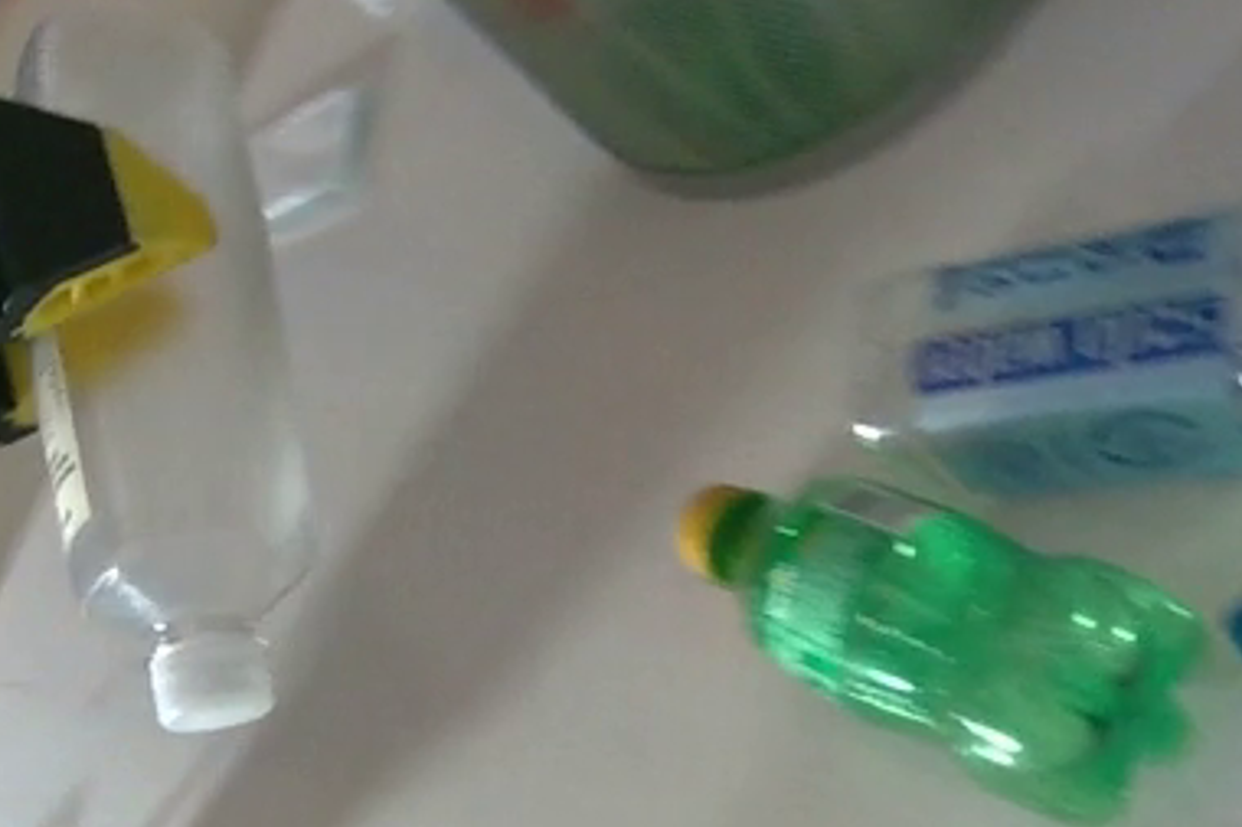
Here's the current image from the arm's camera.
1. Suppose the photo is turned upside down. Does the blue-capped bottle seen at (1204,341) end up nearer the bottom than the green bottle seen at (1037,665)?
yes
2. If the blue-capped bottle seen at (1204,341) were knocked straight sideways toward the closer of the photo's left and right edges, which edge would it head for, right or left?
right
